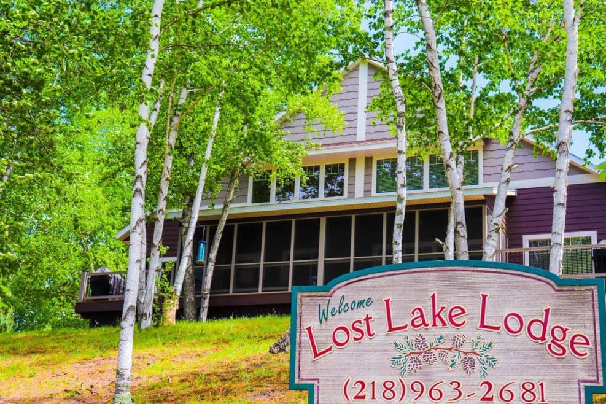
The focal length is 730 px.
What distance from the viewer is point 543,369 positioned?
258 inches

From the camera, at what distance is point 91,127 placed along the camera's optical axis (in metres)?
10.8

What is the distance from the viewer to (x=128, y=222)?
31.5 metres

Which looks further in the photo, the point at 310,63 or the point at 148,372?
the point at 310,63

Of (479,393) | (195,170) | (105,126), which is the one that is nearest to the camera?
(479,393)

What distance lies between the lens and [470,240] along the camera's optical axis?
21.0 metres

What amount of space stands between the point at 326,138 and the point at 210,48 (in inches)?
400

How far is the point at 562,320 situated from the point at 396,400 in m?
1.70

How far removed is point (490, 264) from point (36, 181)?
703cm

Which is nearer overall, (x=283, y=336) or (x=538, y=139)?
(x=283, y=336)

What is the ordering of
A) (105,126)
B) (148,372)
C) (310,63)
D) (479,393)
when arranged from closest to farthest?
(479,393), (148,372), (310,63), (105,126)

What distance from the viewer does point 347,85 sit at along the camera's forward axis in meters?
24.8

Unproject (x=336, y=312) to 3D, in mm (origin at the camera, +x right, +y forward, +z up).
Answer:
(337, 7239, -1100)

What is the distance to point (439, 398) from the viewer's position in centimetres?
677

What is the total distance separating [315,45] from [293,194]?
8039 millimetres

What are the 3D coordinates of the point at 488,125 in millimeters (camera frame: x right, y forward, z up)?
(4229, 16570, 1744)

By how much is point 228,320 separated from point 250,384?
25.5 feet

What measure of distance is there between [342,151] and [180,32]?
941cm

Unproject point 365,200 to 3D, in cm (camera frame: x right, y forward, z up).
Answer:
(186, 2157, 5)

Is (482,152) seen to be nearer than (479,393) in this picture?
No

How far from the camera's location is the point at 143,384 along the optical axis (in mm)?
12844

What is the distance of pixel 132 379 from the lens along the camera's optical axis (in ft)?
43.9

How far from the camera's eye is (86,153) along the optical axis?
2815 cm
